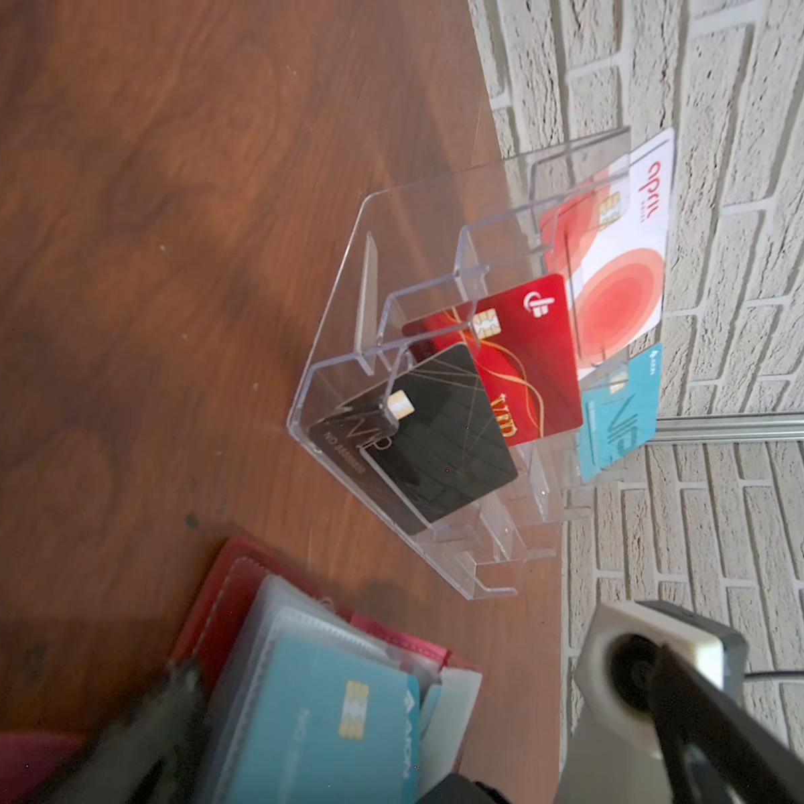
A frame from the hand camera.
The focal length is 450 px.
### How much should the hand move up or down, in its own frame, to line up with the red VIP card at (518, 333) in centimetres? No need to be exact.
Up 4 cm.

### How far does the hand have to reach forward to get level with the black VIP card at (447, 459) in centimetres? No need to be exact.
8 cm.

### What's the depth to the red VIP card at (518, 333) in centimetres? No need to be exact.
16 cm.

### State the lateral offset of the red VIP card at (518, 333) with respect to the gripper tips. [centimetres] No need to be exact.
Right 3 cm.

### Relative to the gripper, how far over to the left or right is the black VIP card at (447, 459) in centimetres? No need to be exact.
Right 1 cm.

